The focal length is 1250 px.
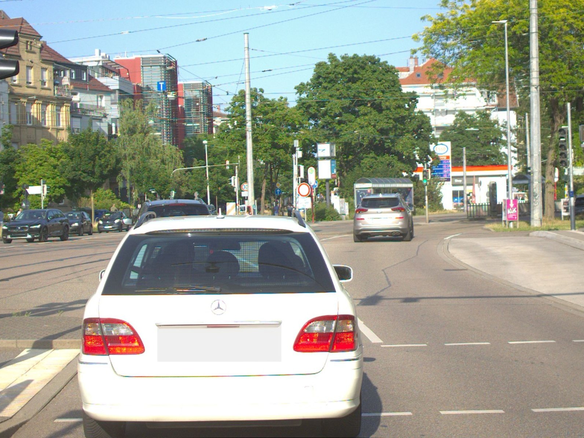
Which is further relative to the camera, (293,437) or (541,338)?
(541,338)

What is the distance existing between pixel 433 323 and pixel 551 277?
25.6 feet

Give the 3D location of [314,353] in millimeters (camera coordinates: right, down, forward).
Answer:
(126, 743, 6966)

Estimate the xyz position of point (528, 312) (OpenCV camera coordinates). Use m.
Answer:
(3.17, 1.25, 16.82)

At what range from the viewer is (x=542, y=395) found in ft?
33.0

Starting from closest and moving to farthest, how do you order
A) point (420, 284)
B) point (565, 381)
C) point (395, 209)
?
point (565, 381), point (420, 284), point (395, 209)

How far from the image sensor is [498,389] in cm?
1035

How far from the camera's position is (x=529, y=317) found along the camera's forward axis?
16.3 metres

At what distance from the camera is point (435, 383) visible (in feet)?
35.2

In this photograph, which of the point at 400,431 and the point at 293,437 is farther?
the point at 400,431

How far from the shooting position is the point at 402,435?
843 centimetres

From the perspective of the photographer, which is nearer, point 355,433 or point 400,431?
point 355,433

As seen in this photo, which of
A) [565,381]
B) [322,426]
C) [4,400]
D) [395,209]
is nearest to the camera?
[322,426]

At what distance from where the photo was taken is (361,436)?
7678mm

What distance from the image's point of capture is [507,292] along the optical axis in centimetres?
2004

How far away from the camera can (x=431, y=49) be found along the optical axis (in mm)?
59013

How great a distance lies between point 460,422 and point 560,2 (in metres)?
50.1

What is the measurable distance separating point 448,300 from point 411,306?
1.31 m

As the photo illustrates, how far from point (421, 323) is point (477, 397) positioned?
5.73 meters

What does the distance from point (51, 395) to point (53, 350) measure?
2873 millimetres

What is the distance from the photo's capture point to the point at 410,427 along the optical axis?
879 cm

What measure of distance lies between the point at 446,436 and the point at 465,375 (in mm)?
2889

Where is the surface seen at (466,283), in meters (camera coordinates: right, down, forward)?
(3.09, 1.14, 22.25)
